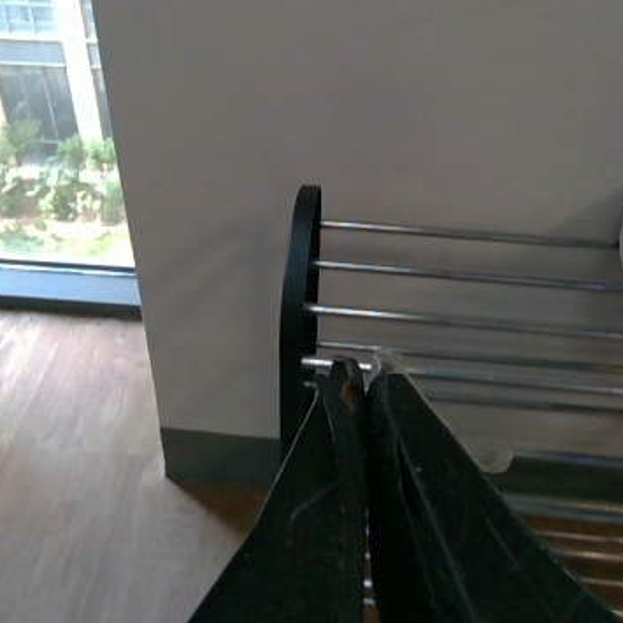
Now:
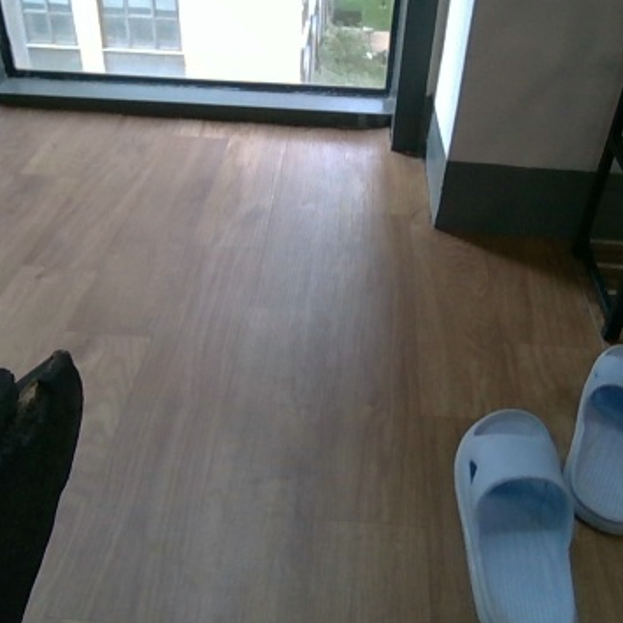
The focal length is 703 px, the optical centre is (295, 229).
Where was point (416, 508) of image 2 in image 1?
hidden
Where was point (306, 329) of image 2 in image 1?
hidden
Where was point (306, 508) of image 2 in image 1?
hidden
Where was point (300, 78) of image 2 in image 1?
hidden
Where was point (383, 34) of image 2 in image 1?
hidden
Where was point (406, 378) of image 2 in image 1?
hidden
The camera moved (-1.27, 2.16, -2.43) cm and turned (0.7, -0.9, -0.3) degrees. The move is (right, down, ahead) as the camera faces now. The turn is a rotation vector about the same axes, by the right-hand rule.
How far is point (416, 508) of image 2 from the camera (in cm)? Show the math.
Match in image 1: hidden, so can't triangulate
Depth: about 63.6 cm
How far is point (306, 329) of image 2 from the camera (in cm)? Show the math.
Match in image 1: hidden, so can't triangulate
Depth: about 83.0 cm
